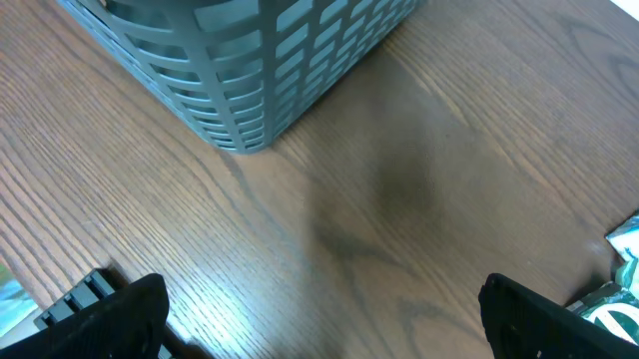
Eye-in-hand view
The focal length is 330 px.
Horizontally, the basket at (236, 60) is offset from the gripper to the left.
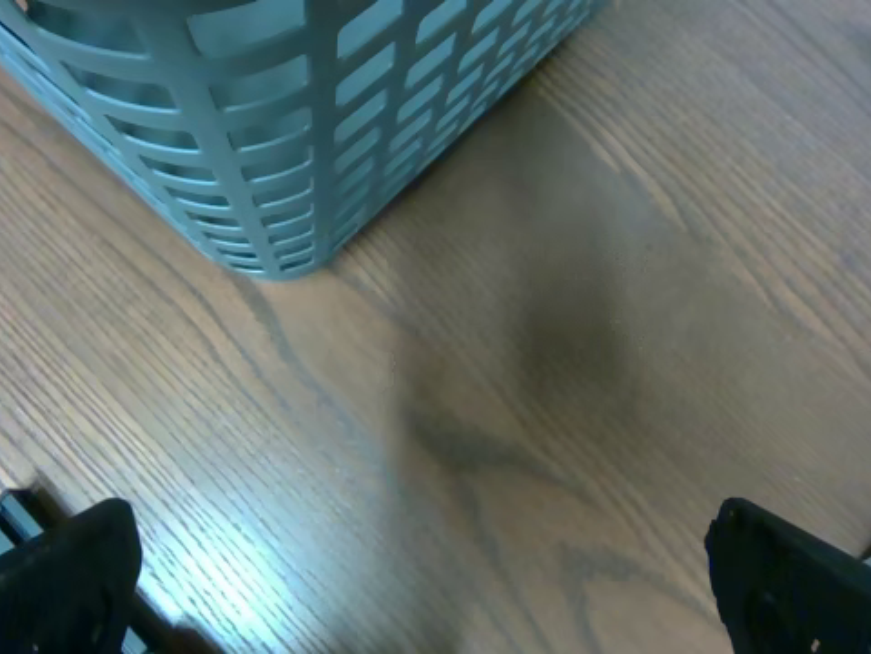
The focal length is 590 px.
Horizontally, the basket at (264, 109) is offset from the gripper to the left.
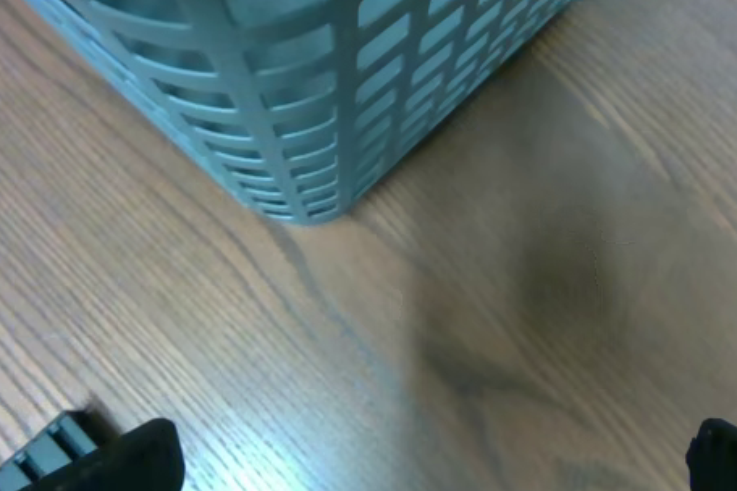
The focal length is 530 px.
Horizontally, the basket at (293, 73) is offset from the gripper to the left.
